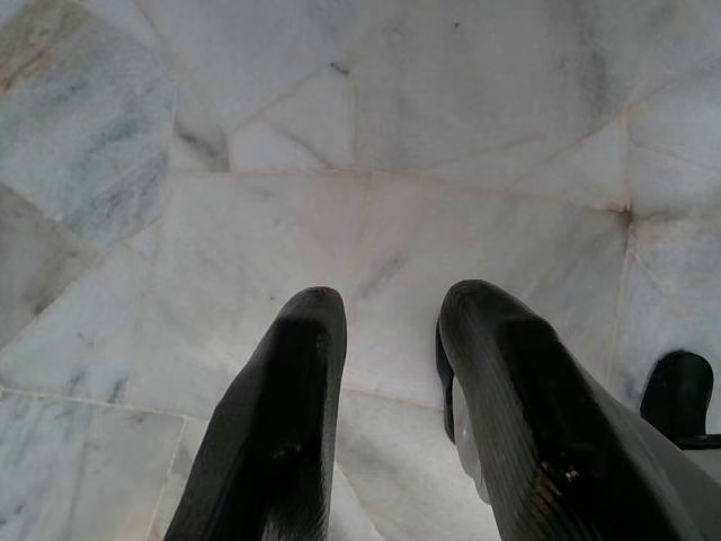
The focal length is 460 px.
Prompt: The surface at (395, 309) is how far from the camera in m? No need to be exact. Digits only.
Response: 0.66

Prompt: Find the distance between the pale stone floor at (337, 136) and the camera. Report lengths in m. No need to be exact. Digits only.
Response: 0.68

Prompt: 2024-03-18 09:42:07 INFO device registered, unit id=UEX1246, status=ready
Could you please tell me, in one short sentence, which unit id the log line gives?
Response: The unit id in the log line is UEX1246.

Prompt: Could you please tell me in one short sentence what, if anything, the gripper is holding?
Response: The gripper is not holding anything between its fingers.

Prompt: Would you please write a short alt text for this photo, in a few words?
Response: Black gripper fingers above marble flooring

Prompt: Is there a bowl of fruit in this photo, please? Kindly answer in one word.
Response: No

